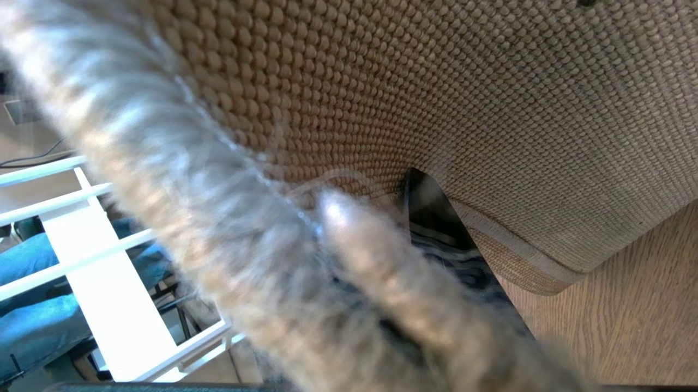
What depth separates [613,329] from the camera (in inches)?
14.35

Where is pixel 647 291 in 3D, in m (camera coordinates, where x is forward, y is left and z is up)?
(0.327, -0.278, -0.084)

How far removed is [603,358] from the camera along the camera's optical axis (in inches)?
15.16

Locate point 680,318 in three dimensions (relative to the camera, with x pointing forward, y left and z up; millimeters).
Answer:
(316, -298, -105)

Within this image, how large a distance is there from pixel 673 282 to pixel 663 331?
5.6cm

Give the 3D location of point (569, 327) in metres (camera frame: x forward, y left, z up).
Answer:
(0.401, -0.251, -0.144)

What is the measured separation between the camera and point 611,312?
0.359 m

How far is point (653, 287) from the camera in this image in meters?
0.322

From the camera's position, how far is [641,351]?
1.158 feet

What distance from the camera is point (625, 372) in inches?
14.69

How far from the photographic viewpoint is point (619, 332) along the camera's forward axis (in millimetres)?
362

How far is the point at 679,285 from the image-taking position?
30.6cm

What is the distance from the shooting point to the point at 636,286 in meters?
0.332
